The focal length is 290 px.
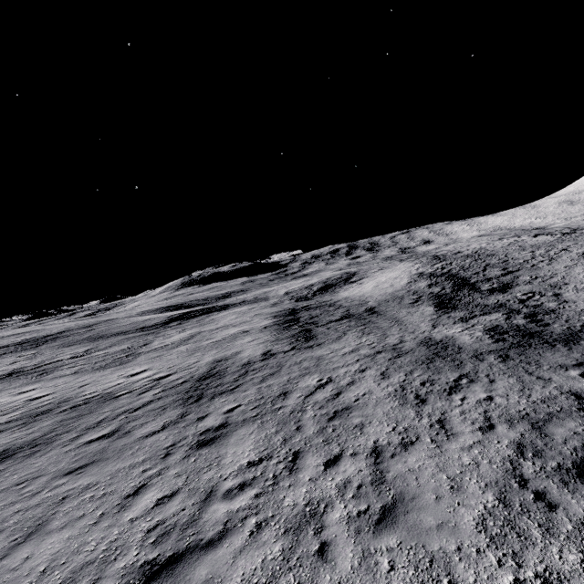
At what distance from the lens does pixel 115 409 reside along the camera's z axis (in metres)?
13.6

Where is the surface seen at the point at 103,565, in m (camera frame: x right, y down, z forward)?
(-3.55, 5.15, 5.50)

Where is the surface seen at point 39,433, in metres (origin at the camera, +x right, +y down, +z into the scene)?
(-10.68, 6.01, 12.36)

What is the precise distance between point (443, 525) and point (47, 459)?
39.9ft

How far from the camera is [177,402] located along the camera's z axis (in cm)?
1303

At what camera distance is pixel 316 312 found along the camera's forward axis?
28938mm

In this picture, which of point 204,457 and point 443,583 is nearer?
point 443,583

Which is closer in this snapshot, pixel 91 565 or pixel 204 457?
pixel 91 565

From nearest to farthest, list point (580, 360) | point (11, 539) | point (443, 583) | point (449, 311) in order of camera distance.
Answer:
1. point (443, 583)
2. point (11, 539)
3. point (580, 360)
4. point (449, 311)

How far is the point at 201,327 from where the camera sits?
31.8m

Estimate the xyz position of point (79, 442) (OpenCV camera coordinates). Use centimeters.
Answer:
(-791, 560, 1089)

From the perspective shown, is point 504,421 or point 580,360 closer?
point 504,421

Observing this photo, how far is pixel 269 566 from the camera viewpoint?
497 centimetres

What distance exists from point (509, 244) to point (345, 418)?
5315cm

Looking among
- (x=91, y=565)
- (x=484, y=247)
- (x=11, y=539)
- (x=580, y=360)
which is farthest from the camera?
(x=484, y=247)

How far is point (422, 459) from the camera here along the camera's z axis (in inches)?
271

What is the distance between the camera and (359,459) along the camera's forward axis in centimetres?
727

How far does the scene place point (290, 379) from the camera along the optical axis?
13.4 m

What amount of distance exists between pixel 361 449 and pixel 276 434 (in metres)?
2.71

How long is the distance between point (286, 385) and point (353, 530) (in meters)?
7.56

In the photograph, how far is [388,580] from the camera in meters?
4.43

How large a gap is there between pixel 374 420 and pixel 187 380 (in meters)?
10.8

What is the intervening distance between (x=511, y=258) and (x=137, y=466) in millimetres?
42688
